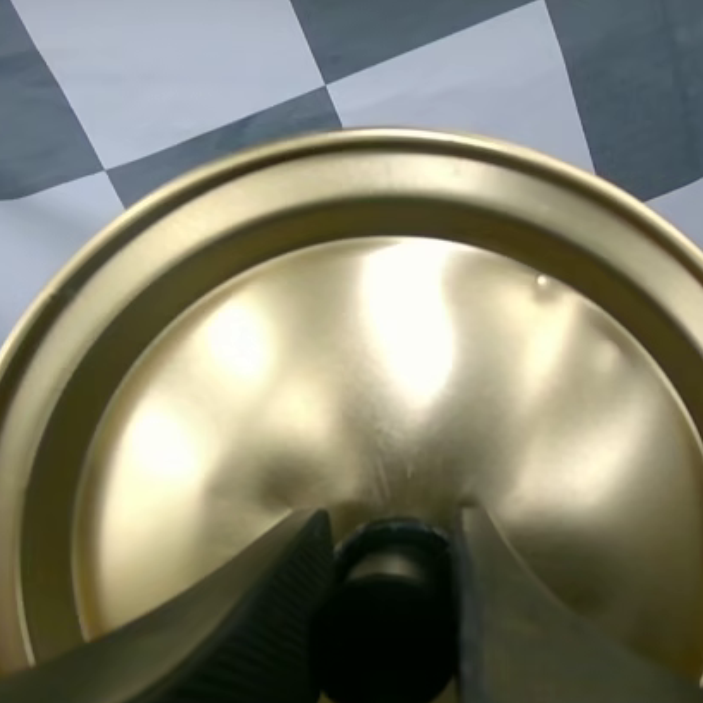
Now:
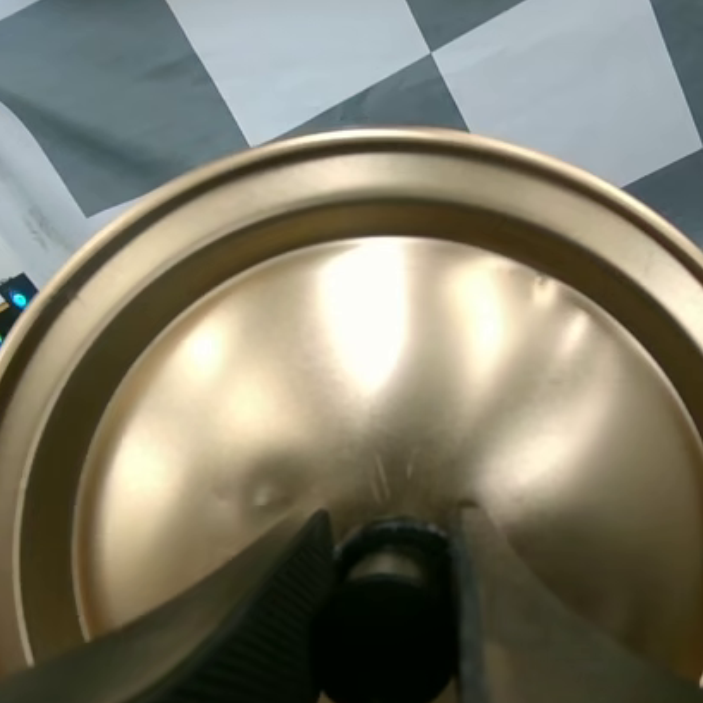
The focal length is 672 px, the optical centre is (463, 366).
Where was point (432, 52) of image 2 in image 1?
[326, 85]
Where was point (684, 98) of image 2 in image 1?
[592, 164]
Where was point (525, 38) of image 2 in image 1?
[431, 83]
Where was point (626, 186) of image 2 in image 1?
hidden
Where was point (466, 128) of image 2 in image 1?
hidden
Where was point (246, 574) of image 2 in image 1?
on the gripper
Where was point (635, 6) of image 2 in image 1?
[548, 64]
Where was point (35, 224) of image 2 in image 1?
out of view
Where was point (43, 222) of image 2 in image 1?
out of view
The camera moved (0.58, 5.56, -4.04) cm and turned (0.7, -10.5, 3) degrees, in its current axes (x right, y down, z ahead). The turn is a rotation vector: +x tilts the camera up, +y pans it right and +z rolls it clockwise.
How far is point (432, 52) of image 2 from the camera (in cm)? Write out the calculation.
Match in image 1: (326, 85)
Lens distortion: small
With the camera's turn undone = (326, 85) rotated by (-0.7, 10.5, -3) degrees = (437, 105)
Disparity in y = 105 - 52 = 53 px
Pixels from centre = 105 - 366 = -261 px
Depth = (focal length * move down - pixels from centre * move ahead) / disparity = (672 * 5.56 - (-261) * (-4.04)) / 53 = (3736.32 - 1054.44) / 53 = 2681.88 / 53 = 50.6 cm
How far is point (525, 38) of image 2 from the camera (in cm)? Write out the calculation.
Match in image 1: (431, 83)
Lens distortion: small
With the camera's turn undone = (431, 83) rotated by (-0.7, 10.5, -3) degrees = (540, 90)
Disparity in y = 90 - 38 = 52 px
Pixels from centre = 90 - 366 = -276 px
Depth = (focal length * move down - pixels from centre * move ahead) / disparity = (672 * 5.56 - (-276) * (-4.04)) / 52 = (3736.32 - 1115.04) / 52 = 2621.28 / 52 = 50.4 cm
